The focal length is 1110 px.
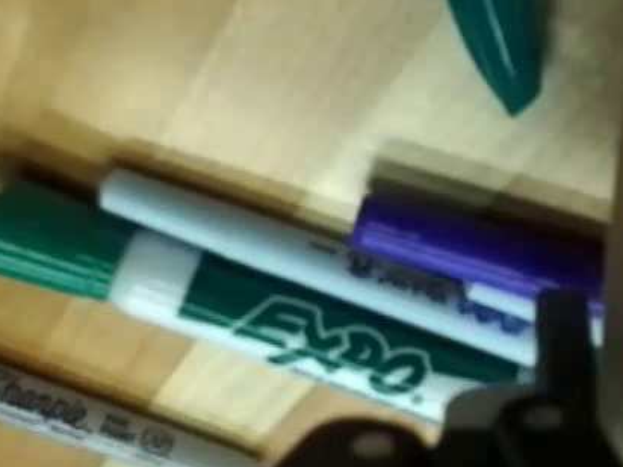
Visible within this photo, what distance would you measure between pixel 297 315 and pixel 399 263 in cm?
2.1

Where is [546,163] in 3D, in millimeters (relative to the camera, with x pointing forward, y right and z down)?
(186, 40, -12)

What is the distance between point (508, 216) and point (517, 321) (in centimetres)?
2.0

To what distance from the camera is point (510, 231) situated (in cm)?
19.5

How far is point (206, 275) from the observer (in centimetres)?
20.9

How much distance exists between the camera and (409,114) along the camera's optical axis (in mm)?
187

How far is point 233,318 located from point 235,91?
4.2 cm

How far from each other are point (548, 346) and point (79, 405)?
15.2cm

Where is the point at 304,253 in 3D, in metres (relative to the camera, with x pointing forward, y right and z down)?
(0.206, -0.001, 0.004)

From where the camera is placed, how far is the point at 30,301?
0.828ft

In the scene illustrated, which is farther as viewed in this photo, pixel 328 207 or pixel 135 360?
pixel 135 360

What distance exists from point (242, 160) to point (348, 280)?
29 millimetres

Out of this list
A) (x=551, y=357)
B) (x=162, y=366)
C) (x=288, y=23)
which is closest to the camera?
(x=551, y=357)

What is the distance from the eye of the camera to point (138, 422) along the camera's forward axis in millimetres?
269

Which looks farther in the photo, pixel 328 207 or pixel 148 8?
pixel 328 207

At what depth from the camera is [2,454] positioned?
30.7cm

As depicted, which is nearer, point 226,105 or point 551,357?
point 551,357

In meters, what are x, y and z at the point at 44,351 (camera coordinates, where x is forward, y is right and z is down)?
(0.265, -0.058, 0.027)

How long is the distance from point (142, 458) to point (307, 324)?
80 mm

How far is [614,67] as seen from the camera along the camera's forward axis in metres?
0.167

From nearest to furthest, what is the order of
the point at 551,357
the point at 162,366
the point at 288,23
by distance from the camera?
the point at 551,357 → the point at 288,23 → the point at 162,366

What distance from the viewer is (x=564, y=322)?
14.6 cm

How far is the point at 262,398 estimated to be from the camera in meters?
0.261
